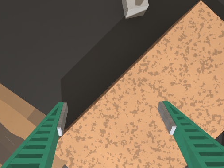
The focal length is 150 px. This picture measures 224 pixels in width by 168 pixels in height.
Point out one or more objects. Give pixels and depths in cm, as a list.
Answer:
- box (130, 121): 15.4 cm
- cube (134, 1): 18.1 cm

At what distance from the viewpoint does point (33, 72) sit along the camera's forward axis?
0.20 m

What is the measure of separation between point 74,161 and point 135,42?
0.16 meters

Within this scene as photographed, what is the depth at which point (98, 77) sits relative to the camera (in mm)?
204

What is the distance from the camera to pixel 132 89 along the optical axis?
0.15 metres

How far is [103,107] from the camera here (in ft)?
0.50

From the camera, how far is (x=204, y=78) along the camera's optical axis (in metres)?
0.16

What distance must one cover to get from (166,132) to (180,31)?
10.3 cm

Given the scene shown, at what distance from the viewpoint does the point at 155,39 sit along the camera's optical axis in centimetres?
20.8

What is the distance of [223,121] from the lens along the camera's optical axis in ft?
0.52

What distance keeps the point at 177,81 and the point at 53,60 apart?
0.16m

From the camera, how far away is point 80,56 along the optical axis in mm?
203

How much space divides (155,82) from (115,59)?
7.1 cm

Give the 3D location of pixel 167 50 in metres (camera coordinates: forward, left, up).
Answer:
(0.156, -0.055, 0.034)

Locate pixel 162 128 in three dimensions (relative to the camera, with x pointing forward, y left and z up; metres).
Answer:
(0.155, -0.050, -0.045)
